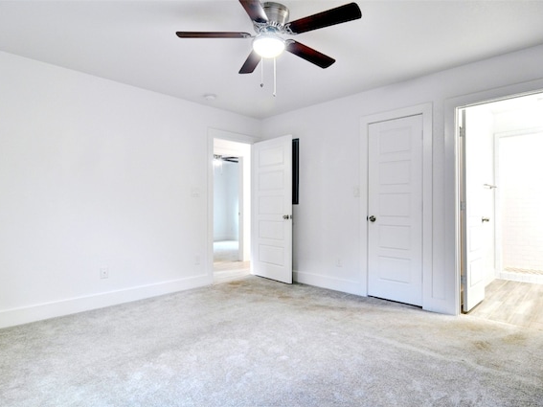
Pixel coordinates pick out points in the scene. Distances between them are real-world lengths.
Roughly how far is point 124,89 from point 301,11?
2337 millimetres

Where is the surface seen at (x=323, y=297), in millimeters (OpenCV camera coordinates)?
(616, 1127, 3784)

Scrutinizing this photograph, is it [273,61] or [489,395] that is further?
[273,61]

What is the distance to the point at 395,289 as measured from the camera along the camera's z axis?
3.63 m

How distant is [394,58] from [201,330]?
3.05m

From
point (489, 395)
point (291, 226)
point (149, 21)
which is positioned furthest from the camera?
point (291, 226)

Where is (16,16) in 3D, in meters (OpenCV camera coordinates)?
(-1.89, -1.38, 2.26)

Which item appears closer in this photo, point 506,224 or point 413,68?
point 413,68

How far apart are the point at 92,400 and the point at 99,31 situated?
8.56 feet

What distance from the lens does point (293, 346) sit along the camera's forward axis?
7.99 ft

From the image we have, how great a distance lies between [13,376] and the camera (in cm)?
194

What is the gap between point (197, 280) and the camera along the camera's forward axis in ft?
13.8

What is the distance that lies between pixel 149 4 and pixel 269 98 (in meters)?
2.10

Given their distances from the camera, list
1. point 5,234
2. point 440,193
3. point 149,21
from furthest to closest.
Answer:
point 440,193 > point 5,234 > point 149,21

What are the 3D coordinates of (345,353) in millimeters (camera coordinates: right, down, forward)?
(539, 1105, 2322)

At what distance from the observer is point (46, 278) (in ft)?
9.82

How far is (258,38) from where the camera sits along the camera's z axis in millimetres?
2139

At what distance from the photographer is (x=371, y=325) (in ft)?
9.51

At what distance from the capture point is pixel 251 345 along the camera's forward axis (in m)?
2.44

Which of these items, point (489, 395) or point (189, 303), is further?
point (189, 303)

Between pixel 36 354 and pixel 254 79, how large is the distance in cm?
315

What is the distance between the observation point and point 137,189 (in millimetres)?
3664

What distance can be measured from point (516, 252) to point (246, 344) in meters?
4.60
